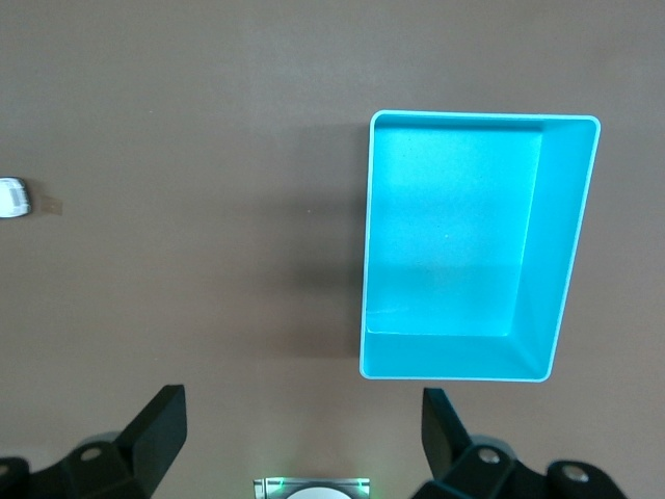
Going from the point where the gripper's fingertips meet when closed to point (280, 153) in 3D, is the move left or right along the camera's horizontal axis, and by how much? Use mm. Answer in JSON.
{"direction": "left", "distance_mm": 61}

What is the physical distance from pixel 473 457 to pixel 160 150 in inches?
20.88

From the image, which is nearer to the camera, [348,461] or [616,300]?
[616,300]

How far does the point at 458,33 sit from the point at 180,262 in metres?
0.471

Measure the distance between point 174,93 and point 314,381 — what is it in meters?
0.452

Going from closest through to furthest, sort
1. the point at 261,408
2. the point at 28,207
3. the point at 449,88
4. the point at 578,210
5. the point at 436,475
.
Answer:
the point at 436,475 < the point at 578,210 < the point at 449,88 < the point at 28,207 < the point at 261,408

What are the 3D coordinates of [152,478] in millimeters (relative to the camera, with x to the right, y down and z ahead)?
(-56, 70, 122)

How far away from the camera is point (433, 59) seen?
1.607 feet

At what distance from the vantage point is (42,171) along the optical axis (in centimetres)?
53.4

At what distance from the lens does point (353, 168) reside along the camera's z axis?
1.737 feet

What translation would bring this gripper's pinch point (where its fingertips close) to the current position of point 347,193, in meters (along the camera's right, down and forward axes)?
(0.028, -0.136, 0.376)

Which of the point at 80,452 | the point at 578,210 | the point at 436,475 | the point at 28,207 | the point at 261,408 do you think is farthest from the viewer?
the point at 261,408

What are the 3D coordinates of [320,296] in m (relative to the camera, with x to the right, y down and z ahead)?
(-0.021, 0.066, 0.583)

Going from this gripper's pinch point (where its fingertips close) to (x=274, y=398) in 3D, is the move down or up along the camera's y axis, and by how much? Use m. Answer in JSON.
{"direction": "down", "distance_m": 0.174}

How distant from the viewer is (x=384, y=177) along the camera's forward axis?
53.2cm

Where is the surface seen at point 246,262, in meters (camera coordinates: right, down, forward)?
(-0.125, 0.016, 0.569)

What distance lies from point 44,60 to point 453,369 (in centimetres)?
64.5

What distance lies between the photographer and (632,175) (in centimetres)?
52.8

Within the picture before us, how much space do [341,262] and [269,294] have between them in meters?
0.115

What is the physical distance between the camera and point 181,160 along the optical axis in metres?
0.528

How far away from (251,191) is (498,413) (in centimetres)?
51.4

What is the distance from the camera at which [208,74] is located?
49.7 centimetres

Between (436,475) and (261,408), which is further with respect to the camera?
(261,408)

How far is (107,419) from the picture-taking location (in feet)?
2.131

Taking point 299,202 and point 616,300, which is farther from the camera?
point 616,300

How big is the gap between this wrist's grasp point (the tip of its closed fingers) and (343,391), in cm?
49.3

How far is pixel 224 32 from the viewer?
0.483 meters
